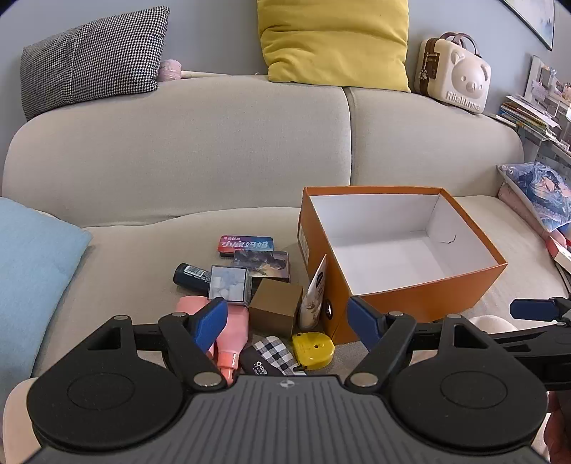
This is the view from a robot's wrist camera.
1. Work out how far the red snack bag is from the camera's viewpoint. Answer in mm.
No red snack bag in view.
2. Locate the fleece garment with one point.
Not visible.
